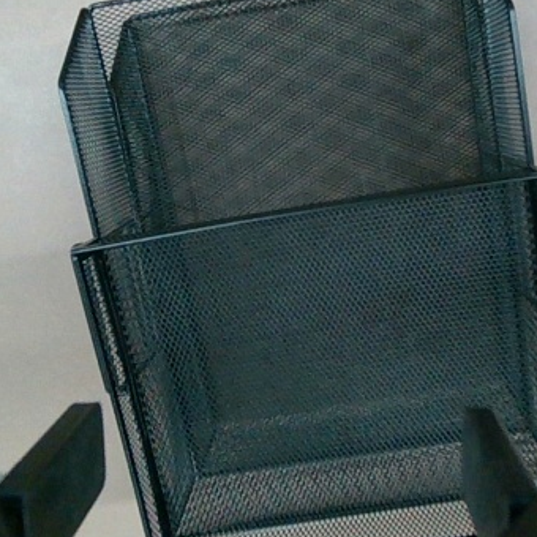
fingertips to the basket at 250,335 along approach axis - 11.8 in.
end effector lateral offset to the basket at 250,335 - Left by 1.8 in.
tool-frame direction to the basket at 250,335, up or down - Down.
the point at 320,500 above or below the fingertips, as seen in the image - Below.
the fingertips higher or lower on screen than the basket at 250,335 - Lower.
